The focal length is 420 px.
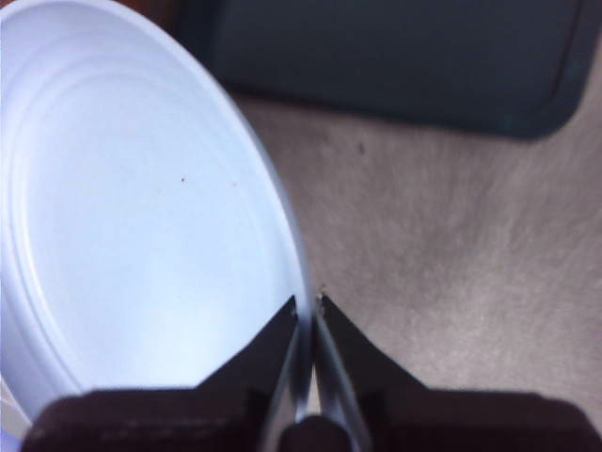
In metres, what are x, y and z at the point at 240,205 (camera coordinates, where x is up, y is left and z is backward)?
(0.006, 0.023, -0.144)

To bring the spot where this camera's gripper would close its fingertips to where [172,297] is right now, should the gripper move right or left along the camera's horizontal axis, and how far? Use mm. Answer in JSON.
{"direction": "left", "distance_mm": 55}

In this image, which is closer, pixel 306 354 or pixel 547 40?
pixel 306 354

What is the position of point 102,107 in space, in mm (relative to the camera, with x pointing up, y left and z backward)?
(43, 76, -158)

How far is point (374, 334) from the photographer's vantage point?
252mm

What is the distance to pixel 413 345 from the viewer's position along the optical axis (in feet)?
0.801

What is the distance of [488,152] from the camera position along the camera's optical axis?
0.240m

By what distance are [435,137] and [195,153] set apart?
15.6 cm

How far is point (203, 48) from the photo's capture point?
30.3 cm

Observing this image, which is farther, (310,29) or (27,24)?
(310,29)

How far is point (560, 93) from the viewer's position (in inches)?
8.85

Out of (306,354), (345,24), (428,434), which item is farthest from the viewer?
(345,24)

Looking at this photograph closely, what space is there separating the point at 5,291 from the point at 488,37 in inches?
11.27

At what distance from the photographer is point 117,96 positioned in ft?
0.500

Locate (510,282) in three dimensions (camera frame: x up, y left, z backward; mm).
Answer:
(-31, -109, -231)

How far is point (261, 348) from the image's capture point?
95 mm

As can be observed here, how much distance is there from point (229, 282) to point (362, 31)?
0.190 meters

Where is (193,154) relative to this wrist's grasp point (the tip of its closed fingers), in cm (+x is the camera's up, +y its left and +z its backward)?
(5.4, 4.1, -2.3)

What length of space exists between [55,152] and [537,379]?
25.4 cm

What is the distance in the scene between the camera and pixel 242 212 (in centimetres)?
14.4

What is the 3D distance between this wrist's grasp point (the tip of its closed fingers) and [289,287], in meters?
0.021

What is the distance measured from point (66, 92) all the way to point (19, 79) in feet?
0.071

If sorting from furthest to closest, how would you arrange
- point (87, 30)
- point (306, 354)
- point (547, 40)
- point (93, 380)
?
point (547, 40) > point (93, 380) > point (87, 30) > point (306, 354)

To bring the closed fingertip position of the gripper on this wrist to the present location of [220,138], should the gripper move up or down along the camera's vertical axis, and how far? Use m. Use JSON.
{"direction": "up", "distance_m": 0.058}

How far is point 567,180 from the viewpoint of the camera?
22.6 centimetres

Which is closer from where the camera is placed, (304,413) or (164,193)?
(304,413)

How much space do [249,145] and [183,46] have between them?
0.241 m
